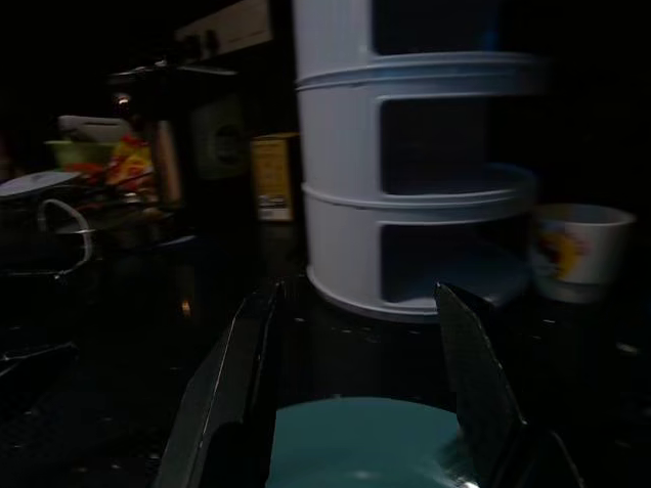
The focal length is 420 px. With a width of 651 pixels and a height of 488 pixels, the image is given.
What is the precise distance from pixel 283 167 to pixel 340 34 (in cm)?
37.2

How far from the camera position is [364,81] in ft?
1.06

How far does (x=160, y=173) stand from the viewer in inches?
26.17

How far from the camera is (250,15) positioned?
2.467 ft

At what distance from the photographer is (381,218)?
349mm

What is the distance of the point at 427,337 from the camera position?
0.35 m

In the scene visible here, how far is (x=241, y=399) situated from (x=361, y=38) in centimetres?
30.4

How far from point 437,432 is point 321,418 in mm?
66

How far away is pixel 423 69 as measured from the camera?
0.31m

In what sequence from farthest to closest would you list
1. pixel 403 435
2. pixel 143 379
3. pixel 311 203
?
1. pixel 311 203
2. pixel 143 379
3. pixel 403 435

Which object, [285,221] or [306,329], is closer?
[306,329]

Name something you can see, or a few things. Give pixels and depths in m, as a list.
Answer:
- plate (357, 444): 0.235 m

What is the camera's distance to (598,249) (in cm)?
36.5

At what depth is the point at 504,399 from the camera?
0.07m

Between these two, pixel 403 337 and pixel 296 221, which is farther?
pixel 296 221

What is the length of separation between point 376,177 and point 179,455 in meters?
0.30

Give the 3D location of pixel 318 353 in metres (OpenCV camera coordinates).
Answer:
(-0.005, 0.089, 0.342)

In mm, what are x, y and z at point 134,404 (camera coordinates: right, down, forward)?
(-133, 112, 292)
